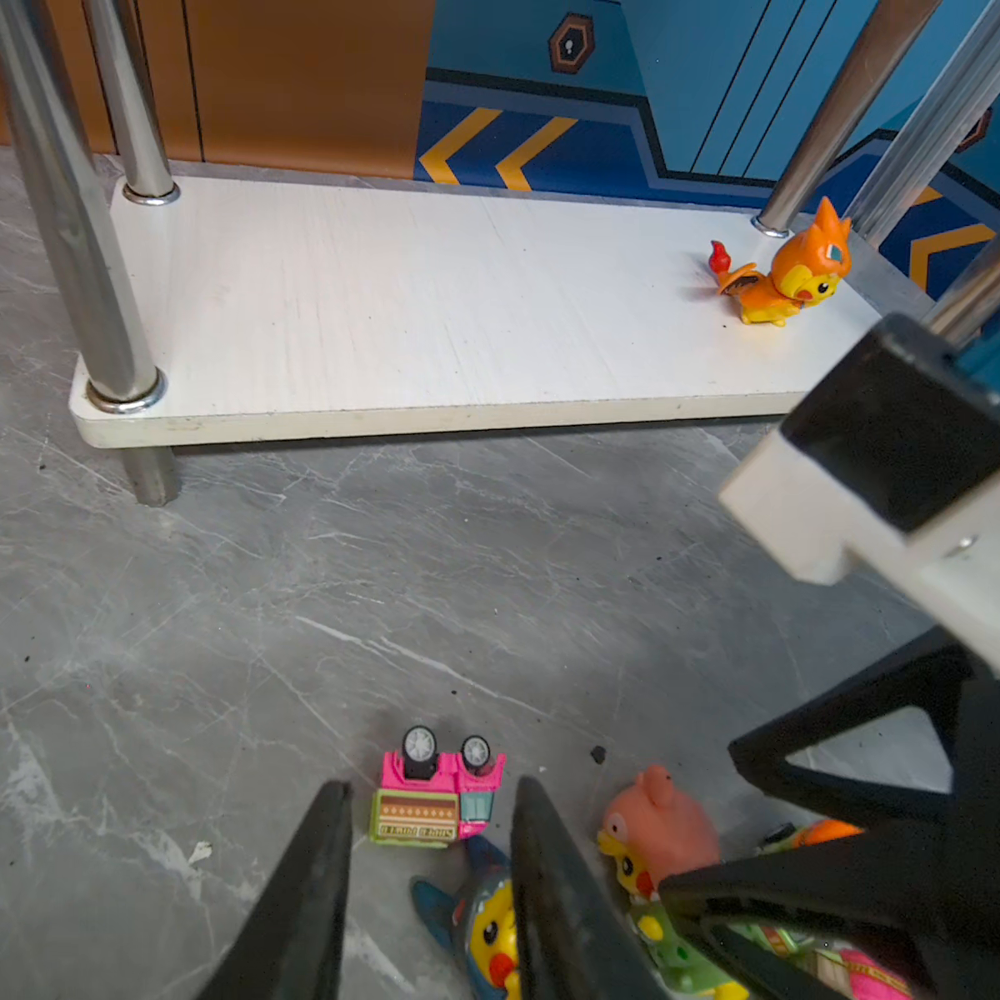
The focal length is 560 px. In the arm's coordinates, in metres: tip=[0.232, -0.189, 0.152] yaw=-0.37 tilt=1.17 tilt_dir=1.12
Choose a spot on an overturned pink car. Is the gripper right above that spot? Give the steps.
Overturned pink car: at (437, 797)
Going straight down, the gripper lands at: (350, 911)
Offset right in the picture ~ 0.026 m
Offset up in the picture ~ 0.029 m
Picture right, in the arm's axes = (cos(yaw), sin(yaw)) = (cos(-0.37), sin(-0.37)) = (0.932, -0.362)
Picture up, in the arm's axes = (-sin(yaw), cos(yaw)) = (0.362, 0.932)
Move = offset right * picture right + offset up * picture up = 0.026 * (0.932, -0.362) + 0.029 * (0.362, 0.932) = (0.035, 0.018) m
New position = tip + move = (0.232, -0.189) + (0.035, 0.018) = (0.267, -0.171) m
Length of the move = sqrt(0.035**2 + 0.018**2) = 0.039 m
Lined up (within 0.02 m)? 0.039 >= 0.02, so no
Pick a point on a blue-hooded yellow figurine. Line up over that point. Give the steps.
Blue-hooded yellow figurine: at (487, 927)
Going straight down, the gripper lands at: (350, 911)
Offset right in the picture ~ 0.041 m
Offset up in the picture ~ -0.007 m
Picture right, in the arm's axes = (cos(yaw), sin(yaw)) = (cos(-0.37), sin(-0.37)) = (0.932, -0.362)
Picture up, in the arm's axes = (-sin(yaw), cos(yaw)) = (0.362, 0.932)
Move = offset right * picture right + offset up * picture up = 0.041 * (0.932, -0.362) + (-0.007) * (0.362, 0.932) = (0.036, -0.021) m
New position = tip + move = (0.232, -0.189) + (0.036, -0.021) = (0.268, -0.210) m
Length of the move = sqrt(0.036**2 + (-0.021)**2) = 0.042 m
Lined up already (within 0.02 m)? 0.042 >= 0.02, so no
